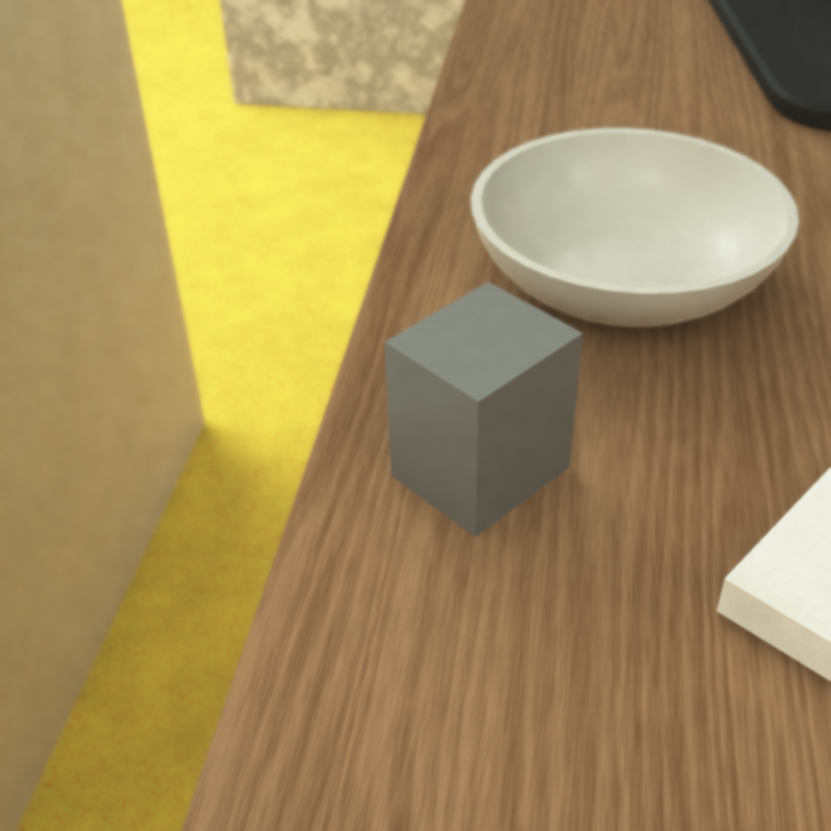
Q: From where this photo was taken, how far away is the point at <536, 422>?
A: 26.0 centimeters
Q: closer one? the point at <826, 593> / the bowl at <632, 223>
A: The point at <826, 593>
Q: What distance is there between the block at <481, 405> and the bowl at <632, 223>?
A: 15.1 centimeters
Q: Which object has the greater depth, the point at <403, 174> or the block at <481, 405>?
A: The point at <403, 174>
Q: Judge whether the point at <41, 734> lies more than 46 centimeters away from the camera.
A: Yep
Q: the depth at the point at <549, 204>?
A: 36.3 centimeters
Q: I'd like to know which is nearer the camera: the point at <593, 204> or the point at <517, 435>.
A: The point at <517, 435>
